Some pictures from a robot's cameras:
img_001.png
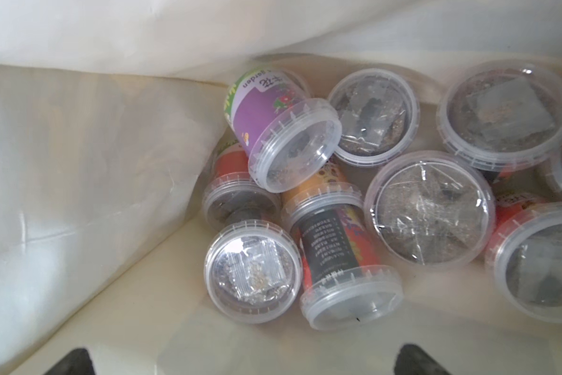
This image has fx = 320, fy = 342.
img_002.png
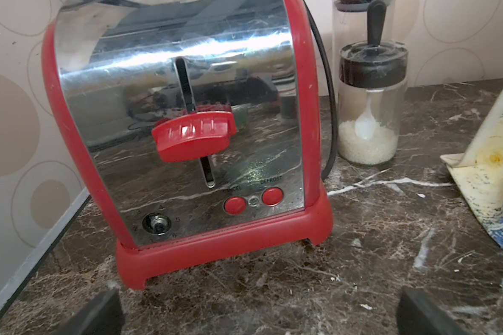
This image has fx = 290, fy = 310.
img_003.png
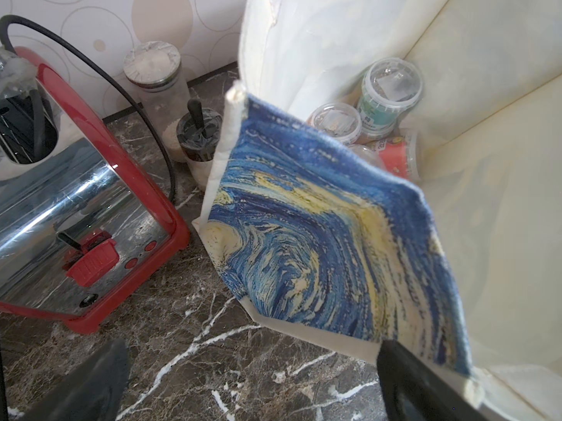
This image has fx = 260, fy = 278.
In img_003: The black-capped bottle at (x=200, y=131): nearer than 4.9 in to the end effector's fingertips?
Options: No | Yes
No
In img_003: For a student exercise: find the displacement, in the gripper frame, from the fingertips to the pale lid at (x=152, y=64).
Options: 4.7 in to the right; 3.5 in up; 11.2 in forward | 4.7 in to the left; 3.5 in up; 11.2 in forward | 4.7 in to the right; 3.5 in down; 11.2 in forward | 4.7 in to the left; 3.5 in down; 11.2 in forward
4.7 in to the left; 3.5 in up; 11.2 in forward
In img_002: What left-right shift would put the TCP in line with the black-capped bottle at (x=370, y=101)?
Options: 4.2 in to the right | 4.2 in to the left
4.2 in to the right
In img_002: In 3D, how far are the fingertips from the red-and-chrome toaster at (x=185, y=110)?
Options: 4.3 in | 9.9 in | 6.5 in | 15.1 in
4.3 in
